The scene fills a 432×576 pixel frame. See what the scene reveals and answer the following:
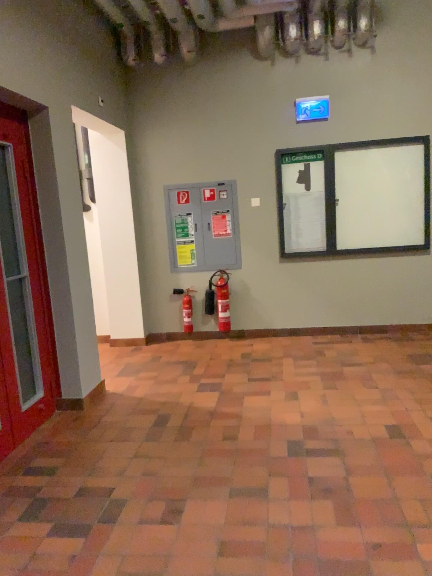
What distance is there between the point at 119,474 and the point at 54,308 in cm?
142

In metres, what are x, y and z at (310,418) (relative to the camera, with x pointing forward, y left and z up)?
(3.18, -0.63, -0.91)

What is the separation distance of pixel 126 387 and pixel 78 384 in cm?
43

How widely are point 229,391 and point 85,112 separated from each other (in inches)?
103

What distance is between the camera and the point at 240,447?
9.36ft

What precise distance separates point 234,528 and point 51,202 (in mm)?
2434

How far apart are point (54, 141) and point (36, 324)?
1.30 m

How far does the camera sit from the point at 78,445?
3.00 m

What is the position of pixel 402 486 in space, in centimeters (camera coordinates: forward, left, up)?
(238, -93, -101)

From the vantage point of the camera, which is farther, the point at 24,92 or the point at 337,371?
the point at 337,371

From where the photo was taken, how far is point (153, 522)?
2.22m

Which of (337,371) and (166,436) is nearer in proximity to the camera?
(166,436)

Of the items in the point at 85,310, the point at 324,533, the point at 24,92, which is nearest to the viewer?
the point at 324,533

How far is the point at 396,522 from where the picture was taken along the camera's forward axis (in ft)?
6.95

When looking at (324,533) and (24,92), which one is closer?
(324,533)

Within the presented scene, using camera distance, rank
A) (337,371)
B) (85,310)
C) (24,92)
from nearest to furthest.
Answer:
(24,92), (85,310), (337,371)

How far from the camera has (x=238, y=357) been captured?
463 cm

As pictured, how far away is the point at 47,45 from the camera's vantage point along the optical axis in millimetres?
3309

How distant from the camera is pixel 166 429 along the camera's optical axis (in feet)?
10.4

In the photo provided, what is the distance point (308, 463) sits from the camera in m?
2.62

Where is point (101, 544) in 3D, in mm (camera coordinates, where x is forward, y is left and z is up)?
(2094, 497, -1147)

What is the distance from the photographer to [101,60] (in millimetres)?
4414

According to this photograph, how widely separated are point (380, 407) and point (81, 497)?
2.01m
